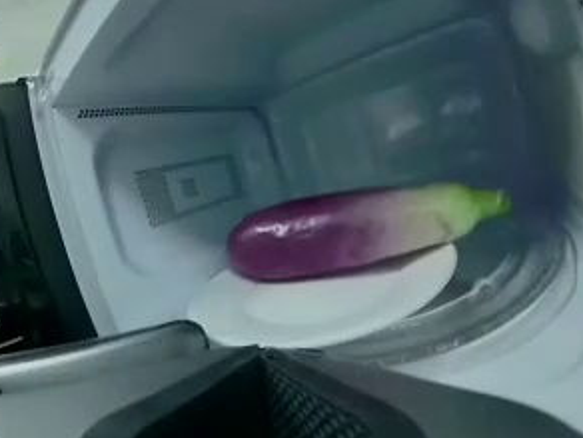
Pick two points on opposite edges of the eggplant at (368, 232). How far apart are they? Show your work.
Actual size ≈ 4.0 cm
Edge pixels: (362, 190), (374, 263)
Apparent size = √((374 - 362)² + (263 - 190)²) = 74 px
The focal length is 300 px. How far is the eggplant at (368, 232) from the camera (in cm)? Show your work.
Depth = focal length × actual size / apparent size = 300 × 4.0 / 74 = 16.2 cm
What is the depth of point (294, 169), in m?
0.382
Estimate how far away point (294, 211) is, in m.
0.171
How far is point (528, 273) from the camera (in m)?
0.116
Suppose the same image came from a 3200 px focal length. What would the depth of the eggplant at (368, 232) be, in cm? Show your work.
Depth = focal length × actual size / apparent size = 3200 × 4.0 / 74 = 173.0 cm
